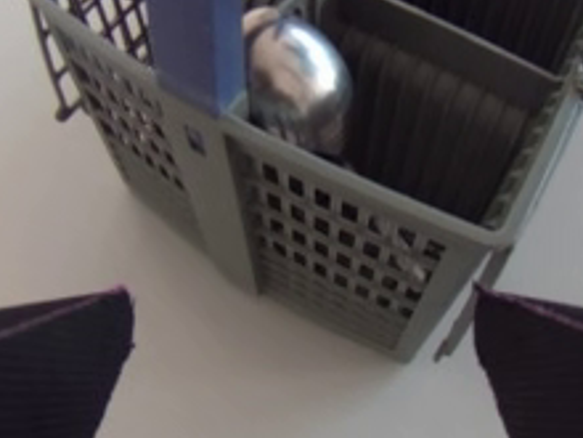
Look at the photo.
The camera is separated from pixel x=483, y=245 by 0.114 meters.
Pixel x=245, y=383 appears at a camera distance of 0.219 meters.
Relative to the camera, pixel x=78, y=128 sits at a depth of 0.273 meters.
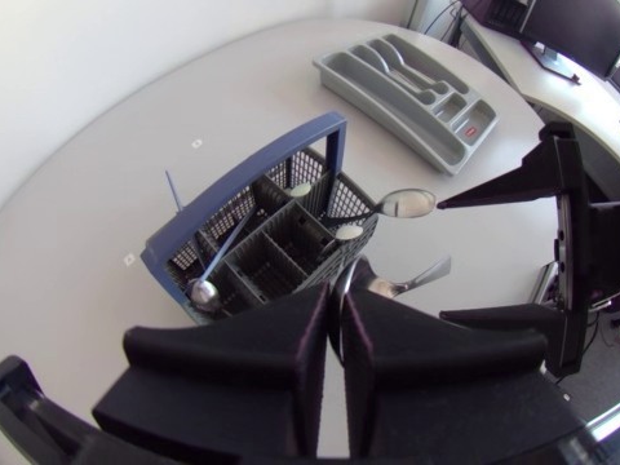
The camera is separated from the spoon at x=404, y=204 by 0.282 meters.
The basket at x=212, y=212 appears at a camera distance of 0.198 meters.
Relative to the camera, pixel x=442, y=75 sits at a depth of 0.580 meters.
